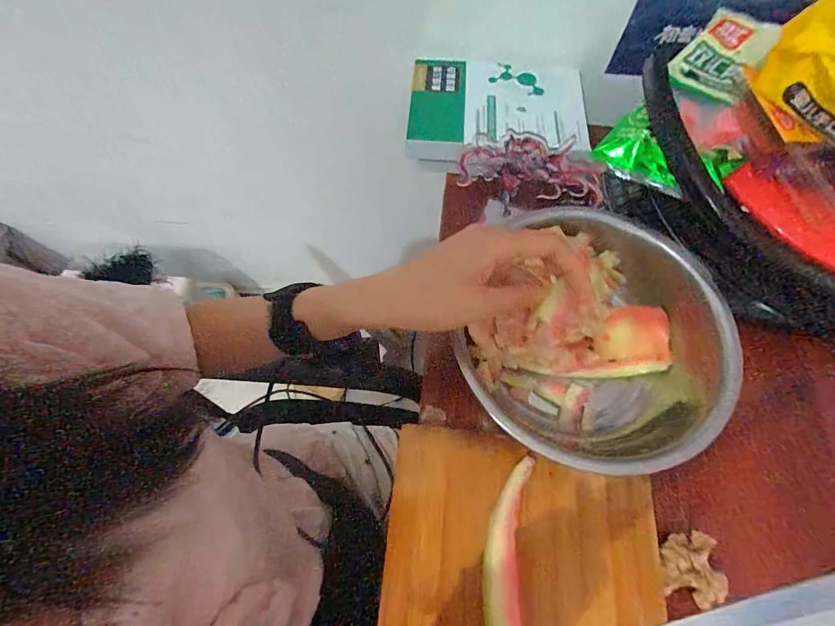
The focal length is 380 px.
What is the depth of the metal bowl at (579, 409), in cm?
33.5
